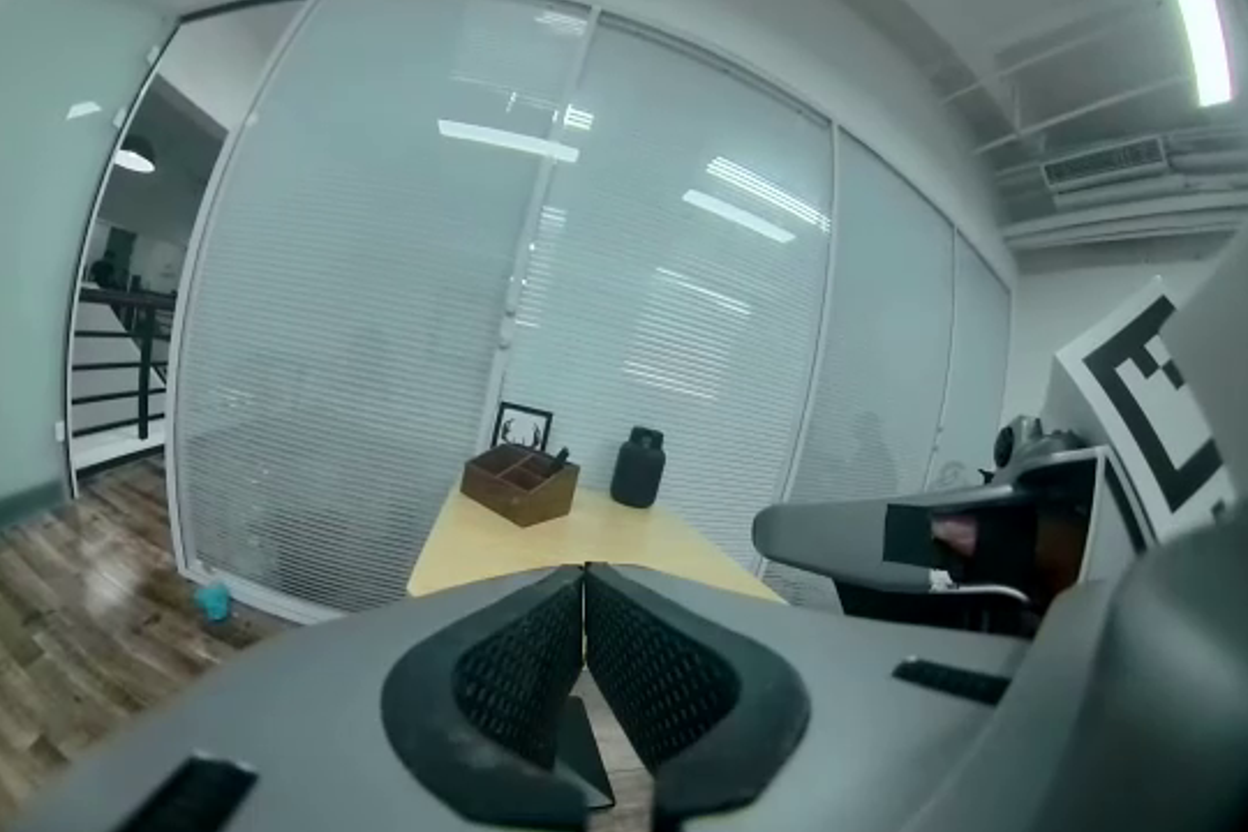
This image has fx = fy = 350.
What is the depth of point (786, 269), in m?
1.163
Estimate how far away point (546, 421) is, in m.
0.980
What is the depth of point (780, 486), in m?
1.201
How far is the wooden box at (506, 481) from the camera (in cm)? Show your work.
Real size ≈ 24.4 cm
Edge pixels: (464, 467), (572, 503)
Size in pixels = √((572 - 464)² + (503 - 467)²) = 114 px
Distance = focal length · real size / size in pixels = 350 · 24.4 / 114 = 74.9 cm
